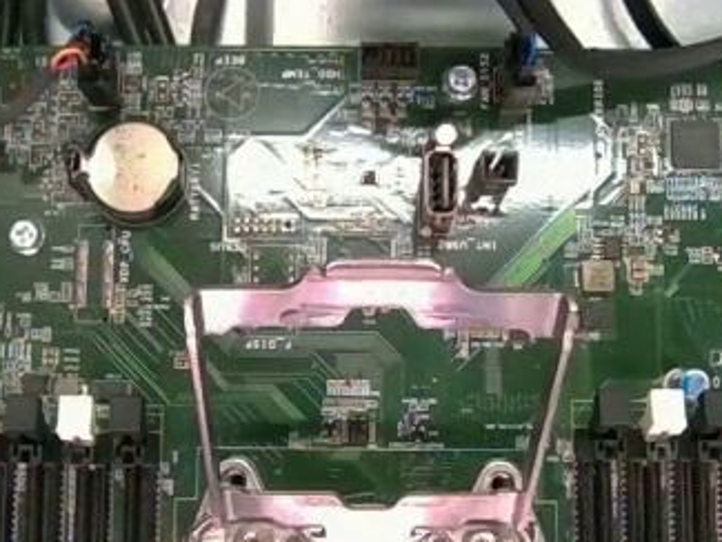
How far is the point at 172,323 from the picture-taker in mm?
188

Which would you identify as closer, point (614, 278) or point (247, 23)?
point (614, 278)

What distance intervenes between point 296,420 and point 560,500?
58 mm

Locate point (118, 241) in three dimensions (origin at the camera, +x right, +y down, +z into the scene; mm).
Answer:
(-53, -6, 191)

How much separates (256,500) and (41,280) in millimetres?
67

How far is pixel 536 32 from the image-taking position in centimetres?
17.7

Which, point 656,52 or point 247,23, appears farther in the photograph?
point 247,23

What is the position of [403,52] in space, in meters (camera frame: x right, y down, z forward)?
(0.009, -0.047, 0.199)

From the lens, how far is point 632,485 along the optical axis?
0.592ft

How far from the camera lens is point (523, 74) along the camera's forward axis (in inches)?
7.39

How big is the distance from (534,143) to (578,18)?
4.1 cm

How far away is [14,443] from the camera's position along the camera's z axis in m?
0.170

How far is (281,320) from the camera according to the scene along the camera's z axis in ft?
0.598

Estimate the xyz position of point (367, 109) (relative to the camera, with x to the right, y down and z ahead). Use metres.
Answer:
(0.001, -0.035, 0.200)

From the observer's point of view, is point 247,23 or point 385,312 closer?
point 385,312

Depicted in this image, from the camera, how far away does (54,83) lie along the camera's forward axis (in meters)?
0.199

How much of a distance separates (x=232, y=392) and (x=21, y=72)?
0.087 meters

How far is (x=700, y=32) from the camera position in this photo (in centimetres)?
22.0

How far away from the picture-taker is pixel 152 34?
213 mm
